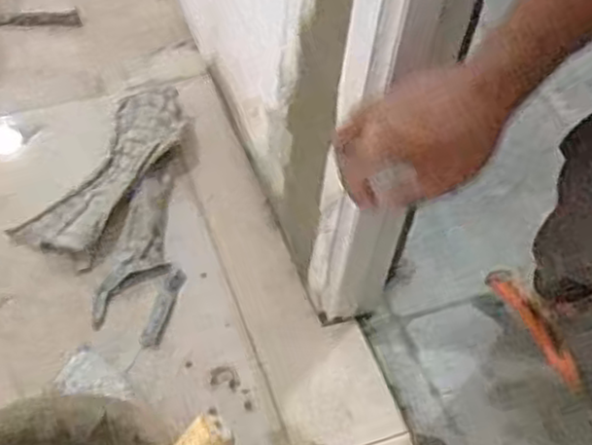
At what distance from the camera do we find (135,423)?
0.594 metres

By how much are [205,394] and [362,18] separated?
422 millimetres

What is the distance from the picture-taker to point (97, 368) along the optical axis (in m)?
0.767

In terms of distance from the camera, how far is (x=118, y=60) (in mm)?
1071

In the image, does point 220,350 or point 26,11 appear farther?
point 26,11

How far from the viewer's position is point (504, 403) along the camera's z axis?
2.693 ft

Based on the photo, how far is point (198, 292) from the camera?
84.0cm

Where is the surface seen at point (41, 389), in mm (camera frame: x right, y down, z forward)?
(-272, 178, 752)

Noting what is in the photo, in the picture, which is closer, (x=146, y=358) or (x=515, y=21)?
(x=515, y=21)

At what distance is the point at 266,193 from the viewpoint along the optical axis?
945 millimetres

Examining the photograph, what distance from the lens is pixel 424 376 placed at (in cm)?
83.4

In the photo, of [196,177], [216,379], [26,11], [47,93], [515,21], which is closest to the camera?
[515,21]

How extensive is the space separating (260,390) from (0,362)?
0.283 meters

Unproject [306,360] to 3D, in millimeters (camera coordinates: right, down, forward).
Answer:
(12, 155, 805)

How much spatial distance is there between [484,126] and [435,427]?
0.445m

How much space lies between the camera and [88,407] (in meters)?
0.591

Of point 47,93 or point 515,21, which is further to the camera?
point 47,93

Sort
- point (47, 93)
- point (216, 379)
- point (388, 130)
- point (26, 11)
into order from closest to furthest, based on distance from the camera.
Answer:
1. point (388, 130)
2. point (216, 379)
3. point (47, 93)
4. point (26, 11)

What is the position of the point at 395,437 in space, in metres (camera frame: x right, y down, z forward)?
(0.105, 0.228, 0.766)

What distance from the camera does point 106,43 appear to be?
42.95 inches

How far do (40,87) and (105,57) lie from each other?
10.7cm

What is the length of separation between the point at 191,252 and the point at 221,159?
0.500 feet

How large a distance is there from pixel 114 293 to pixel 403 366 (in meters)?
0.344
